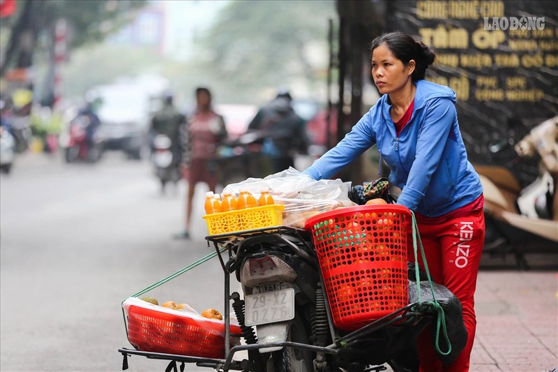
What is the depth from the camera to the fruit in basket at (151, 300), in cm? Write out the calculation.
Edge pixels: (141, 298), (158, 304)
Real size across the line of sight ≈ 8.3 cm
Size in pixels = sqrt((158 - 141)^2 + (304 - 298)^2) = 18 px
Focal length ≈ 1960 px
Distance = focal length * real size / size in pixels = 1960 * 8.3 / 18 = 903.8 cm
